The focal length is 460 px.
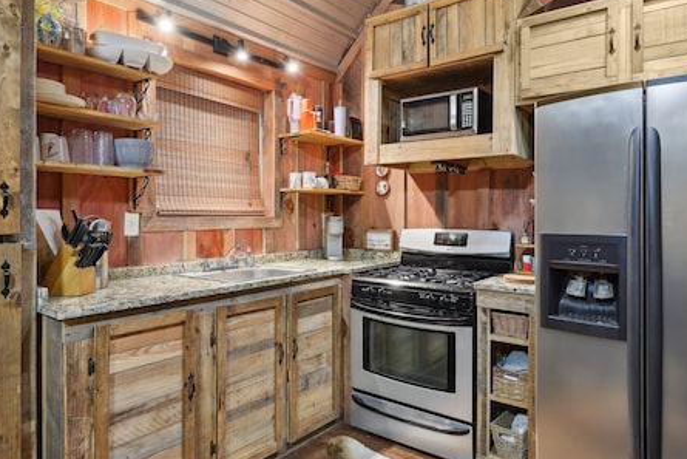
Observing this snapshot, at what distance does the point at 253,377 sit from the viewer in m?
2.39

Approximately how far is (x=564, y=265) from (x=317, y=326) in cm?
140

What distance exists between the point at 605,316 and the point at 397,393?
3.99 feet

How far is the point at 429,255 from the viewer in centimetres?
323

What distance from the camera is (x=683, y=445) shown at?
1.79 m

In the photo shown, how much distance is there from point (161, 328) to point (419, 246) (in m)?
1.89

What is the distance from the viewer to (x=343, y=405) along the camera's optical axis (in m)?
2.97

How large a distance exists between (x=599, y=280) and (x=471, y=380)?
2.72 ft

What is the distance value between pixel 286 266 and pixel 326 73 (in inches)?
64.3

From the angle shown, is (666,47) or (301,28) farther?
(301,28)

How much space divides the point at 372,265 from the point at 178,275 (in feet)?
4.14

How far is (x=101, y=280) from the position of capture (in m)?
2.11

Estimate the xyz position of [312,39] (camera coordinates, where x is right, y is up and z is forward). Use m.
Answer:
(-0.23, 1.42, 3.38)

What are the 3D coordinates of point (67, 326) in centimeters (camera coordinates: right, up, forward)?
(-99, -35, 165)

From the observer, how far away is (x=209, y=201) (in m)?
2.96

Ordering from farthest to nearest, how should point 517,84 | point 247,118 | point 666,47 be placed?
point 247,118 > point 517,84 > point 666,47

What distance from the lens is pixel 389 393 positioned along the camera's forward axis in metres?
2.73

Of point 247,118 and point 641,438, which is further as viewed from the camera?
point 247,118

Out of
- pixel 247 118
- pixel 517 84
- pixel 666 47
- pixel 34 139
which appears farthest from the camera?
pixel 247 118

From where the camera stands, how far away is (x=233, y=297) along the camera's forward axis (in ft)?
7.40

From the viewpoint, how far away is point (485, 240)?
3.01 meters

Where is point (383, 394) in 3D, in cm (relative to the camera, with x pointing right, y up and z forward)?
(23, -97, 276)

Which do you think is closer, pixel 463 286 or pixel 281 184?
pixel 463 286
